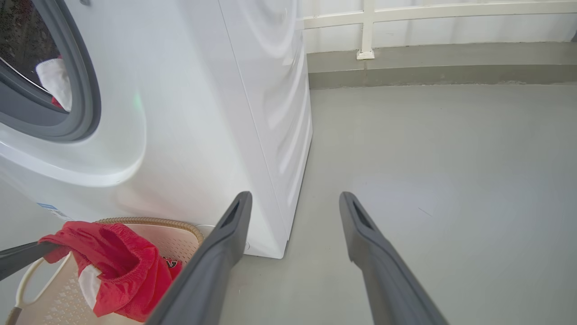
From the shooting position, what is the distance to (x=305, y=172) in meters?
0.637

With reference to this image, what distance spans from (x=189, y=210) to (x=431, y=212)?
50.0 centimetres

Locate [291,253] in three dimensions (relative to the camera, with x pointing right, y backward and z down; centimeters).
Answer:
(1.0, -47.6, 15.5)

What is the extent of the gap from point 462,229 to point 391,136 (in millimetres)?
345

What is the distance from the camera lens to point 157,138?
247mm

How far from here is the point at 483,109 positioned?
2.335ft

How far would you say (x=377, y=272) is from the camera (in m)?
0.068

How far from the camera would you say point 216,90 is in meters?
0.193

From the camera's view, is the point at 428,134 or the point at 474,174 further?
the point at 428,134

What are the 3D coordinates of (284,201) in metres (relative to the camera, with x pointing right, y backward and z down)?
(-0.005, -0.427, 0.039)

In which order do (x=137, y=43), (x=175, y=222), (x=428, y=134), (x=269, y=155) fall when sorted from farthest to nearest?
(x=428, y=134) → (x=175, y=222) → (x=269, y=155) → (x=137, y=43)

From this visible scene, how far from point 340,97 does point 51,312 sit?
101.0 centimetres

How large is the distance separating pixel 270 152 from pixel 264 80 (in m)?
0.099

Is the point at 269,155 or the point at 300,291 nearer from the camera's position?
the point at 269,155

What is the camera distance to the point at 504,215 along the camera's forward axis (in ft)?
1.492

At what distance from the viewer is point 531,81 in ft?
2.495

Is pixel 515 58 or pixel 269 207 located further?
pixel 515 58

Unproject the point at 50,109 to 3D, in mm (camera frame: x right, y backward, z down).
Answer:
(-389, -348, -117)

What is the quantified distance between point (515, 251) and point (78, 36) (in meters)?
0.719

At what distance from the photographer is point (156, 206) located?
373 mm

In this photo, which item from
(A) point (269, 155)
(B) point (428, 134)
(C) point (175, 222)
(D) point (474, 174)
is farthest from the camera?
(B) point (428, 134)

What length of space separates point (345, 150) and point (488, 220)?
0.377m

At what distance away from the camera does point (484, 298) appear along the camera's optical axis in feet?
1.185
